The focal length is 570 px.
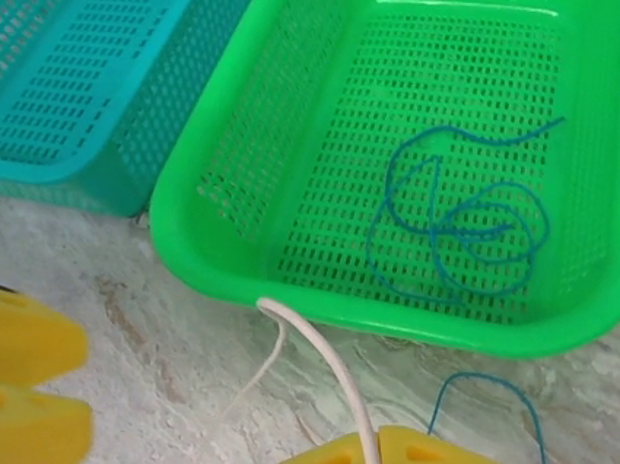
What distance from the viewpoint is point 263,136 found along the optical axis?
15.89 inches

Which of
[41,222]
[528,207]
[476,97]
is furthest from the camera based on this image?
[41,222]

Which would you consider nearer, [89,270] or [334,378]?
[334,378]

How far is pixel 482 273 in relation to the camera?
0.36 meters

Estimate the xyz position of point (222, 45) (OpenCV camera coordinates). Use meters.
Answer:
(-0.075, -0.162, 0.511)

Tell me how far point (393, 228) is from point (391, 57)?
169 millimetres

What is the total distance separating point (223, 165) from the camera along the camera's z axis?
14.41 inches

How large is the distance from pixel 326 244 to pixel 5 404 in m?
0.27

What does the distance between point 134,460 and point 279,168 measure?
0.21 metres

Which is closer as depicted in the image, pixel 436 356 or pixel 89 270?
pixel 436 356

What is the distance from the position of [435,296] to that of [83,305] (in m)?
0.25

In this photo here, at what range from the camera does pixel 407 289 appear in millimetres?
370

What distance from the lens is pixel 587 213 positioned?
1.041 ft

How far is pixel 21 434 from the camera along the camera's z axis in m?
0.14

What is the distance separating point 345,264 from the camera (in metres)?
0.39

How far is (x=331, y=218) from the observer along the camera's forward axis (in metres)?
0.41

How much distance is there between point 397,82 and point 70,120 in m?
0.29

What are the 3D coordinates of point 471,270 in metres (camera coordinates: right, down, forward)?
(0.106, 0.025, 0.365)

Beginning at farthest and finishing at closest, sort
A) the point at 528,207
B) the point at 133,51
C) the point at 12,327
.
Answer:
the point at 133,51 → the point at 528,207 → the point at 12,327

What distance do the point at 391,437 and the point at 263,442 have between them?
27.8 centimetres

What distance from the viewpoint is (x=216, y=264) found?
1.075ft

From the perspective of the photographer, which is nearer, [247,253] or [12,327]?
[12,327]

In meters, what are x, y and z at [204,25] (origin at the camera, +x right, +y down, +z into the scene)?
(-0.082, -0.163, 0.464)
